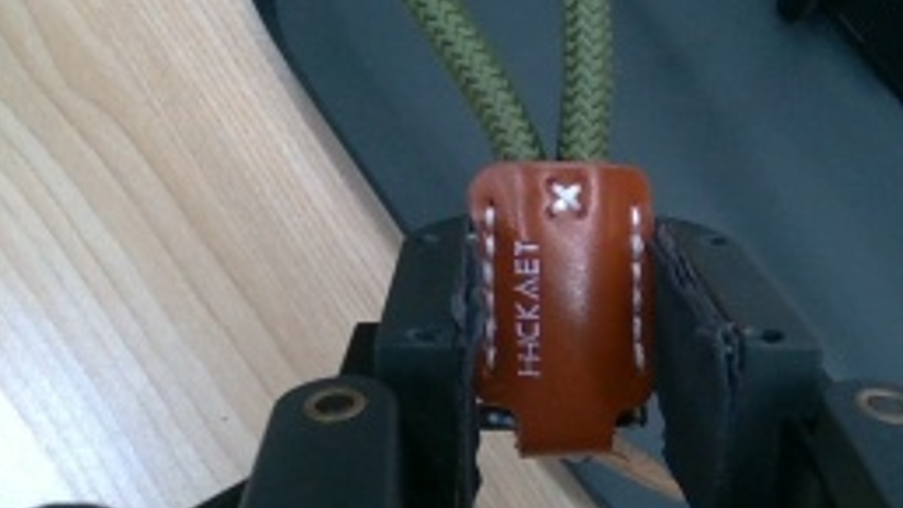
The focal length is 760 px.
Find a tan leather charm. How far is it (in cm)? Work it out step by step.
Pixel: (558, 211)
Edge pixels: (561, 162), (561, 453)
Size in the image = 453 - 162 = 291 px
Physical size ≈ 3.7 cm
Depth = focal length · physical size / size in the image = 760 · 3.7 / 291 = 9.7 cm
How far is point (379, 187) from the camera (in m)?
0.23
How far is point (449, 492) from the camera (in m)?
0.08
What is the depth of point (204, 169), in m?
0.24
